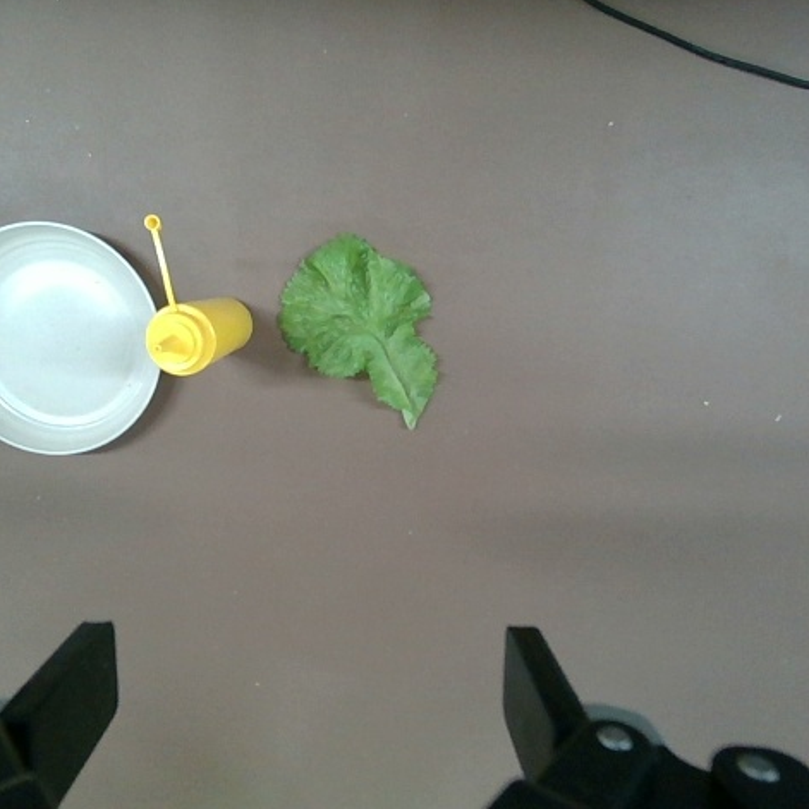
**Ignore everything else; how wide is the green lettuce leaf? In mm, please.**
142mm

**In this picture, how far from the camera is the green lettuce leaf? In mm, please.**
559mm

